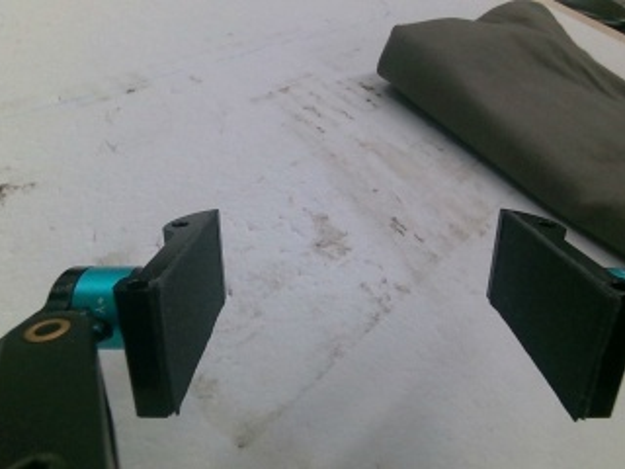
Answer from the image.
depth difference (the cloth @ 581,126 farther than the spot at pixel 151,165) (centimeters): 5.7
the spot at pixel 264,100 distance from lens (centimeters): 21.5
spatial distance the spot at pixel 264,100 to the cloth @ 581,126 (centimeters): 17.1
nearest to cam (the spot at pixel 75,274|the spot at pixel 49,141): spot at pixel 75,274
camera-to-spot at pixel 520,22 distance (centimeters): 28.0
